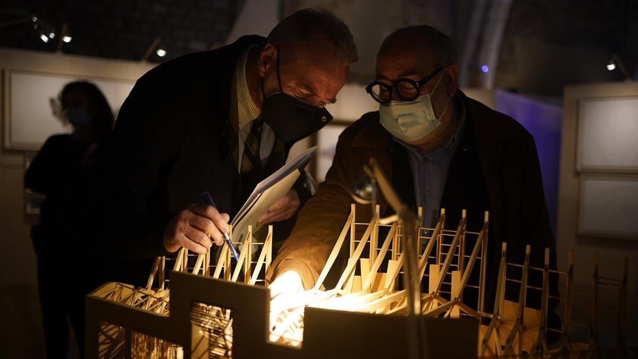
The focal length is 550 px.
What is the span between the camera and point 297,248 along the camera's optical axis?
57.4 inches

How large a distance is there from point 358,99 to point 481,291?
497cm

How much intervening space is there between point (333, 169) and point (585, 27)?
8426 millimetres

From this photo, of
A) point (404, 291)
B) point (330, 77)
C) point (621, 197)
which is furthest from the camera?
point (621, 197)

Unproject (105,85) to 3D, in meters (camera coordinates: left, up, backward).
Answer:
(2.06, 0.91, -5.29)

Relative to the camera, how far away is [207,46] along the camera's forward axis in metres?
7.39

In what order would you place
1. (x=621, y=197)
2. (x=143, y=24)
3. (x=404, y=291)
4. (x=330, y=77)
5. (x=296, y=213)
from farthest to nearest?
(x=143, y=24), (x=621, y=197), (x=296, y=213), (x=330, y=77), (x=404, y=291)

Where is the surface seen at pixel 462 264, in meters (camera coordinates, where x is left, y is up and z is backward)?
(-0.32, -0.19, -1.22)

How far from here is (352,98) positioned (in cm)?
596

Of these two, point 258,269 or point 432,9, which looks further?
point 432,9

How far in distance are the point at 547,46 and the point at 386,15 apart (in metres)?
2.81

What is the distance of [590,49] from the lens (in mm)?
8734

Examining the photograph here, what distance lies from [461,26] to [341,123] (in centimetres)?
338

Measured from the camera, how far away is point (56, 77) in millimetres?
5207

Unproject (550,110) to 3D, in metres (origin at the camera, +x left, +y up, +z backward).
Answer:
(-2.78, 0.82, -6.57)

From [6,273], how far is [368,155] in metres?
4.60

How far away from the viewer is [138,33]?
7.00 m

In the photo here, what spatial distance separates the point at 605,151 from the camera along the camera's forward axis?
3.58 metres

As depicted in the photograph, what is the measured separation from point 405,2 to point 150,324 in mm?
7579

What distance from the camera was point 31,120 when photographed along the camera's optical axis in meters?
5.25

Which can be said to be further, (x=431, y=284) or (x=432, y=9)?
(x=432, y=9)

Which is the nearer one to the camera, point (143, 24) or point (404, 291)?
point (404, 291)

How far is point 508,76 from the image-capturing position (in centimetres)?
845
